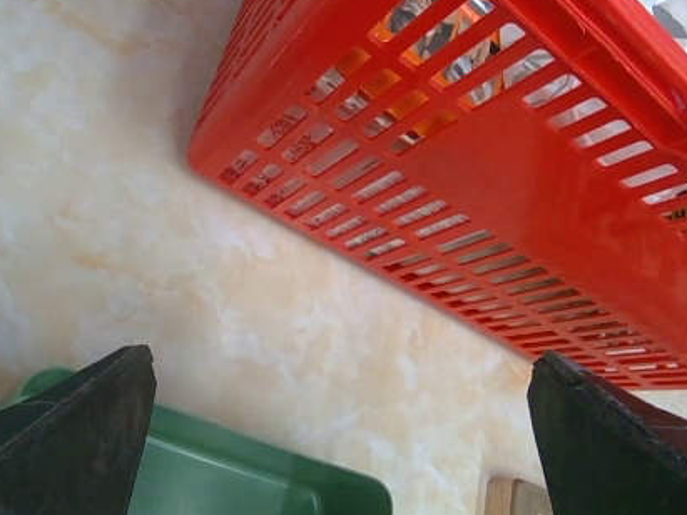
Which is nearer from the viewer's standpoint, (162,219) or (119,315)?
(119,315)

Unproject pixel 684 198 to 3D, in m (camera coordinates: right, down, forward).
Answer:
(0.141, -0.024, 0.271)

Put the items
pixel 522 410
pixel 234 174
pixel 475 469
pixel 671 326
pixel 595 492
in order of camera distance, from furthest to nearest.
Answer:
pixel 522 410, pixel 475 469, pixel 671 326, pixel 234 174, pixel 595 492

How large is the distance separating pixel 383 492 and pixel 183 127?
227mm

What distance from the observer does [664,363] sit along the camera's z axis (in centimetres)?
44.0

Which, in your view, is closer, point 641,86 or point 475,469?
point 641,86

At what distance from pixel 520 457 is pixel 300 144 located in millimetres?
294

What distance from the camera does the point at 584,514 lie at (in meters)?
0.11

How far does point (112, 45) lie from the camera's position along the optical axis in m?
0.36

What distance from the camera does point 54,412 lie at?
102mm

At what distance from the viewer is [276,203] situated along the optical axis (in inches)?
14.52

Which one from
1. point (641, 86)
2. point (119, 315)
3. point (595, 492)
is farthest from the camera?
point (119, 315)

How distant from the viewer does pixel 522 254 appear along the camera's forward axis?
1.159 ft

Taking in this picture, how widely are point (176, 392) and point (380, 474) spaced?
0.14m

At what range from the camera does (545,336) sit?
44.8cm

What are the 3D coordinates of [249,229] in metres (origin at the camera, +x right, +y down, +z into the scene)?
(-0.055, -0.016, 0.383)

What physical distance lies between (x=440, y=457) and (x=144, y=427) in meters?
0.31

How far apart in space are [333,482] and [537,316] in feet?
0.57

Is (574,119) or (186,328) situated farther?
(186,328)

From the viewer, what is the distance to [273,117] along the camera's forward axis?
293 millimetres

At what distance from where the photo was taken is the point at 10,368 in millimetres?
283

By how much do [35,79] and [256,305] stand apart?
0.16 m

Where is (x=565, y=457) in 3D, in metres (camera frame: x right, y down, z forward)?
(0.042, 0.038, 0.123)
